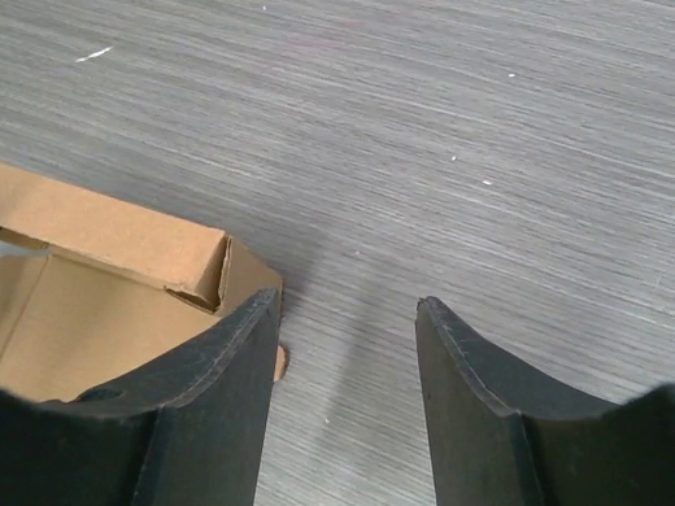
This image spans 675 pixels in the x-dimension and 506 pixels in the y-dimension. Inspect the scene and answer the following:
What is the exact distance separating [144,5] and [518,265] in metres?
0.28

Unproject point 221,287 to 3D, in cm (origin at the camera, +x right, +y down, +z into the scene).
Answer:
(-4.2, 1.2, 18.4)

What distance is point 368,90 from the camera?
0.920 ft

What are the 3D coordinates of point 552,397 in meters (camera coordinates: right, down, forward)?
(0.031, 0.021, 0.073)

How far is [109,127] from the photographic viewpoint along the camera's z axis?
0.30m

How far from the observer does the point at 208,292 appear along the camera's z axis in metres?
0.18

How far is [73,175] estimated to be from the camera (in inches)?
11.79

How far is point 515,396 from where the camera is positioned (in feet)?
0.24

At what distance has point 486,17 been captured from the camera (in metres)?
0.28

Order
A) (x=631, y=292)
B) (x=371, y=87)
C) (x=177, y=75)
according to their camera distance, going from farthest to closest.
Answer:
1. (x=177, y=75)
2. (x=371, y=87)
3. (x=631, y=292)

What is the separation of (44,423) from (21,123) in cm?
33.5

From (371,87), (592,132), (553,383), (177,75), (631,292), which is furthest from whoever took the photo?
(177,75)

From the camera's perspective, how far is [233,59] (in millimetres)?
302

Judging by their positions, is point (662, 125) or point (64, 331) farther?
point (64, 331)

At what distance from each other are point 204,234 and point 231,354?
9.1 cm

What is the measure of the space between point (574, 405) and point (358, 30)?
0.885 feet

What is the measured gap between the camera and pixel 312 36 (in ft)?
0.97

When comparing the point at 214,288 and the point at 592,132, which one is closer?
the point at 214,288

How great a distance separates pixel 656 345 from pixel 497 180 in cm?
10.4

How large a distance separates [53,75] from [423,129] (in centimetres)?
23.6

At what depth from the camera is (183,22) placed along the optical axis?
31.6 cm

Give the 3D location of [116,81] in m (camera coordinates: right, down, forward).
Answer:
(-0.136, -0.105, 0.312)

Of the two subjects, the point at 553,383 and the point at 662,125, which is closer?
the point at 553,383
